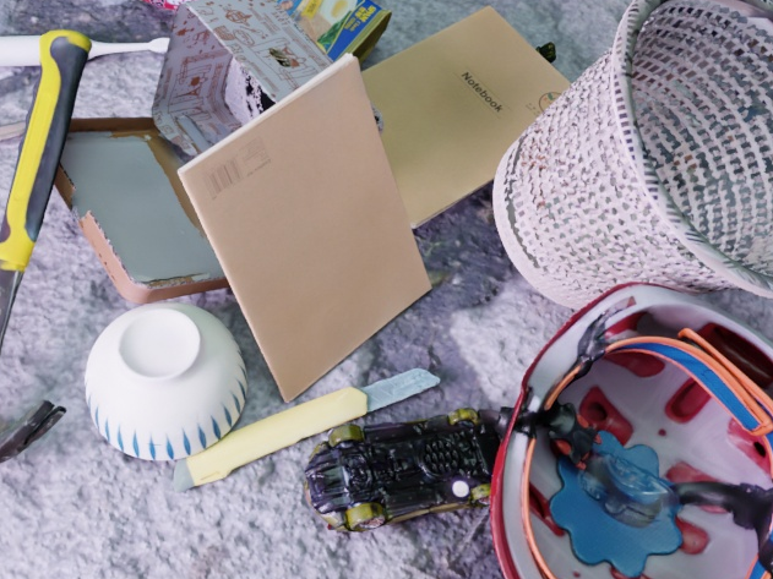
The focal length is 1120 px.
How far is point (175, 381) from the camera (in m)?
0.76
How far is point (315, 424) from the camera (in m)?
0.80
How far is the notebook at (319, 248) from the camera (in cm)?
79.1
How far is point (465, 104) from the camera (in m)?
0.93
